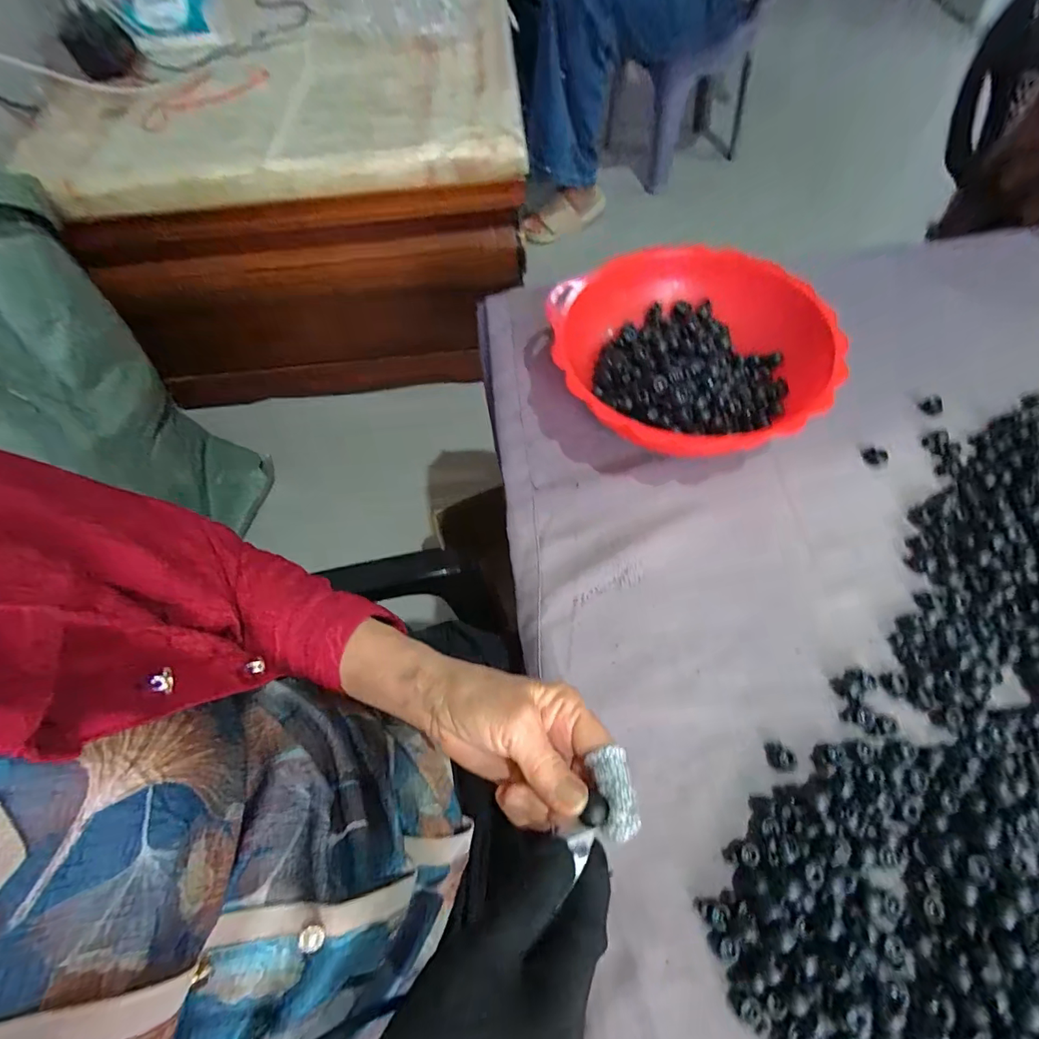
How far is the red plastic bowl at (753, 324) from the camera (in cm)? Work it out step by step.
Edges: (550, 351), (847, 351)
Actual size: about 27.3 cm
Size in pixels = 847 - 550 = 297 px
Focal length: about 490 px
Depth = focal length * actual size / size in pixels = 490 * 27.3 / 297 = 45.0 cm
